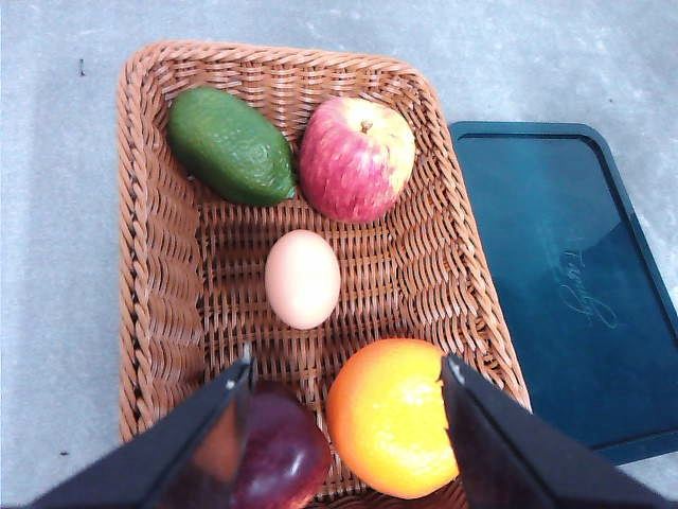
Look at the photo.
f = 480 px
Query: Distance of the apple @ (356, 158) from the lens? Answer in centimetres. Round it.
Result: 27 cm
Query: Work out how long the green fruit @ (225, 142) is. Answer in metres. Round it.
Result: 0.08 m
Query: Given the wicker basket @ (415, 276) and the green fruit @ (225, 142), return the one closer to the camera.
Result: the green fruit
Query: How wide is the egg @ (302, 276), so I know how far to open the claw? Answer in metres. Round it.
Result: 0.04 m
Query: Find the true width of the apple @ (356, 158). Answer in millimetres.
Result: 66 mm
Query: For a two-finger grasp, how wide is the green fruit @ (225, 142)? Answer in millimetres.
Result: 52 mm
